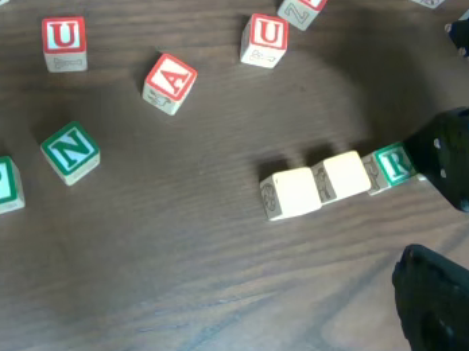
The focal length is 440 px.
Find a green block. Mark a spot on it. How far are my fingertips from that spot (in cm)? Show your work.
Where the fingertips would meet: at (174, 271), depth ≈ 9.5 cm
Green block: at (70, 148), depth ≈ 28.9 cm
Ahead = object depth - fingertip depth = 28.9 - 9.5 = 19.4 cm
Right of the fingertips ≈ -7.1 cm
Down from the fingertips ≈ -1.3 cm
Distance = √(ahead² + right² + down²) = √(19.4² + (-7.1)² + (-1.3)²) = 20.7 cm
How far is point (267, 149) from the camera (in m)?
0.34
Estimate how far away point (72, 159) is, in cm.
28.7
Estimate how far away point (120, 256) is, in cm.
29.7
